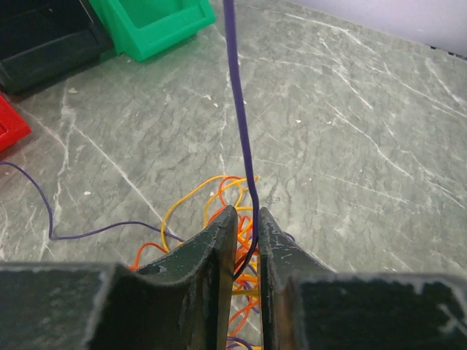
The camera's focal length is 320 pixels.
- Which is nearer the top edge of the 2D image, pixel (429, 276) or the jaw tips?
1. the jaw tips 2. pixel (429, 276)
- 1
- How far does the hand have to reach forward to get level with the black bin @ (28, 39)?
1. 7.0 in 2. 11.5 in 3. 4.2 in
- 2
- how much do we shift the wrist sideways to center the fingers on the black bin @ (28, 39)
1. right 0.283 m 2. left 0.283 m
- 2
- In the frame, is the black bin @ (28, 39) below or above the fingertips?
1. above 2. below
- 1
